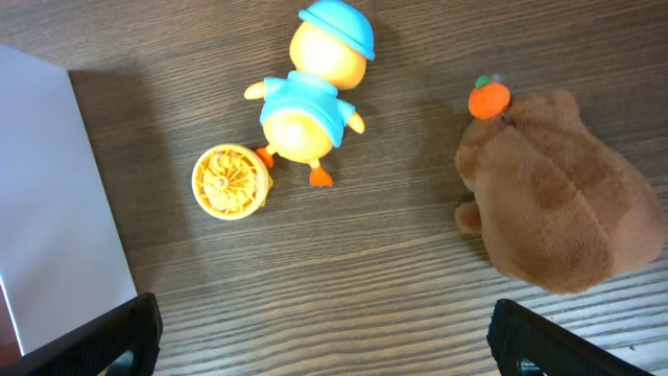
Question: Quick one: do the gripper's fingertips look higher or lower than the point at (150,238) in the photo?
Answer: lower

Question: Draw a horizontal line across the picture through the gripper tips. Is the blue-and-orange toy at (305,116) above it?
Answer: yes

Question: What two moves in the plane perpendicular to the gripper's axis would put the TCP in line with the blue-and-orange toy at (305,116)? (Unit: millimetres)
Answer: left 16 mm, up 26 mm

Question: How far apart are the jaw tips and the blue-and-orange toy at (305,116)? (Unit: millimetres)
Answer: 129 mm

